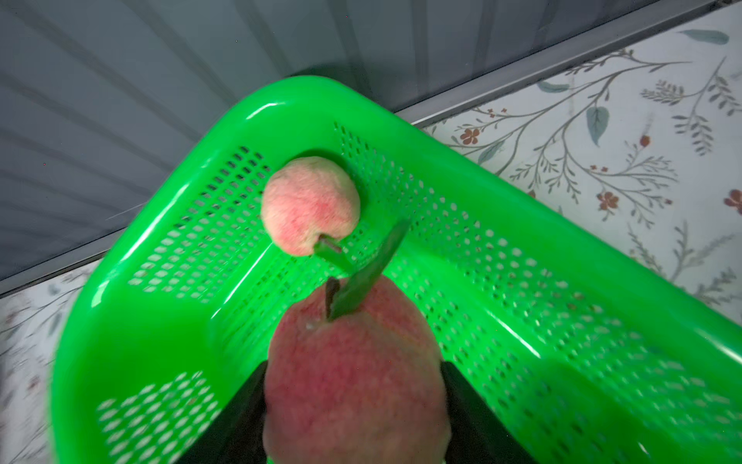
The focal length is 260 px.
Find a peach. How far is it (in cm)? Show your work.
Pixel: (310, 195)
Endpoints: (264, 226), (352, 182)
Size in the image = sqrt((352 - 264)**2 + (226 - 182)**2) = 98 px
Actual size ~ 6.8 cm
Depth = focal length * actual size / size in the image = 260 * 6.8 / 98 = 18.0 cm
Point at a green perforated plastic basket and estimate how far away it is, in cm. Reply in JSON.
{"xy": [599, 360], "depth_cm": 13.9}
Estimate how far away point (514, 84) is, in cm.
24.0
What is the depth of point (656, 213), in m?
0.179
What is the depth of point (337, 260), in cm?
20.6
